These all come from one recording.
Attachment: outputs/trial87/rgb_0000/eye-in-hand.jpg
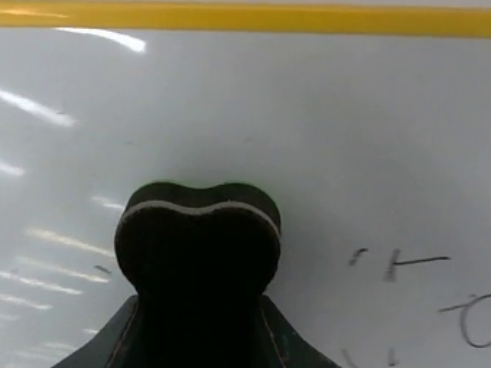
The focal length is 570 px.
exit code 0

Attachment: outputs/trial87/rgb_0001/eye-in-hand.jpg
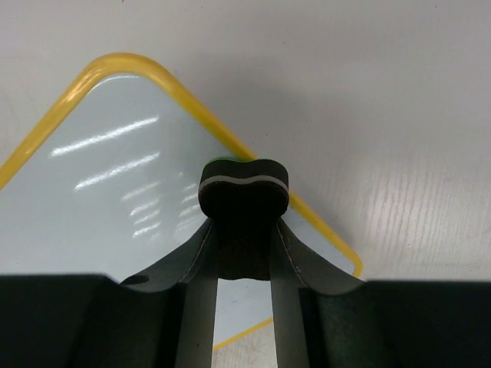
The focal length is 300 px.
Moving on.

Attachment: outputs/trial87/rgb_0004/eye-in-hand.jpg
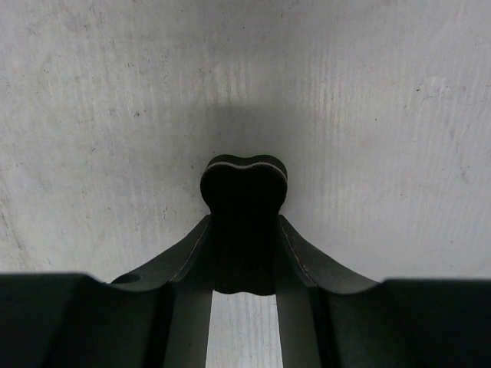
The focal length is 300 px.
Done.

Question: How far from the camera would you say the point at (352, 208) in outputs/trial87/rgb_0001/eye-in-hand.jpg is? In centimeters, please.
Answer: I'd estimate 24.4 cm.

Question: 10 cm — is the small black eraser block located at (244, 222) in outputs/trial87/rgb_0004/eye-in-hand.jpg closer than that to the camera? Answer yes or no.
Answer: no

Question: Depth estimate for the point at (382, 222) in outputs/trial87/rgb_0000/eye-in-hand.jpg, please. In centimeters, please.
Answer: Close to 15.6 cm.

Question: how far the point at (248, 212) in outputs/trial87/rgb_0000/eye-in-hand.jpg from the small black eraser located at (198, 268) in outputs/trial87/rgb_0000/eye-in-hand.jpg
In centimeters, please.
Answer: Best guess: 1.8 cm.

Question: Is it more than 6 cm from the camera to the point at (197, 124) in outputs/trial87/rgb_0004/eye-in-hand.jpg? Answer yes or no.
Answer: yes

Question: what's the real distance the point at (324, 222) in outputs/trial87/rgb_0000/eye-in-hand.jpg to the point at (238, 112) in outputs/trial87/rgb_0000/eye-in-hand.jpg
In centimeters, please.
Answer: Approximately 3.8 cm.

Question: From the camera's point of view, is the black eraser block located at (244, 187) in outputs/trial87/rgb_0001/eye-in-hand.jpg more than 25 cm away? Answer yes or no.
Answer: no

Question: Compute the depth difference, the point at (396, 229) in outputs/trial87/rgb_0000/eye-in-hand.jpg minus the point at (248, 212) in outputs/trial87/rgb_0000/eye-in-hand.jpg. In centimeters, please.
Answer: The point at (396, 229) in outputs/trial87/rgb_0000/eye-in-hand.jpg is farther by 2.7 cm.

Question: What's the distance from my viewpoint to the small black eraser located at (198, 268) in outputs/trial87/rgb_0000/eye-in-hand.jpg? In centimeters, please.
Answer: About 13.2 cm from the camera.

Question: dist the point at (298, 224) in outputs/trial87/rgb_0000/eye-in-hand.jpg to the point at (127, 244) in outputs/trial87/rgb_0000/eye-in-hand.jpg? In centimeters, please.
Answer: I get 4.9 cm.

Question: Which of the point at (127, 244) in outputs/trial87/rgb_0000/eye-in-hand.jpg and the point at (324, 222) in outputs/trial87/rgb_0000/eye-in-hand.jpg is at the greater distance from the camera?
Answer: The point at (324, 222) in outputs/trial87/rgb_0000/eye-in-hand.jpg is further.

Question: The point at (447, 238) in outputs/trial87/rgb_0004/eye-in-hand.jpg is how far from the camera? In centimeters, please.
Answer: Its depth is about 15.7 cm.

